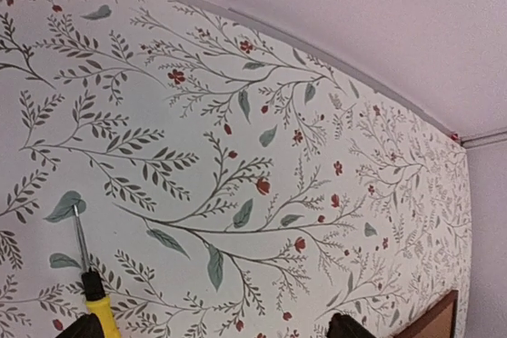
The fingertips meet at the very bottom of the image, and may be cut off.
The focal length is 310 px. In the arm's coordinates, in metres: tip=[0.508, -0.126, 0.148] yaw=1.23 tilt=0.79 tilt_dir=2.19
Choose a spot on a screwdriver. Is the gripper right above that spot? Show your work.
Screwdriver: pixel (96, 299)
Spot straight below the gripper: (118, 276)
Error right in the picture ≈ -0.019 m
Error up in the picture ≈ -0.014 m
Picture right, in the arm's axes = (cos(yaw), sin(yaw)) = (cos(1.23), sin(1.23)) = (0.334, 0.942)
Picture up, in the arm's axes = (-sin(yaw), cos(yaw)) = (-0.942, 0.334)
Move = error right × picture right + error up × picture up = -0.019 × (0.334, 0.942) + (-0.014) × (-0.942, 0.334) = (0.007, -0.023) m
New position = tip + move = (0.508, -0.126) + (0.007, -0.023) = (0.515, -0.149) m
Length of the move = √(0.007² + (-0.023)²) = 0.024 m
Lined up (within 0.02 m)? 0.024 ≥ 0.02, so no
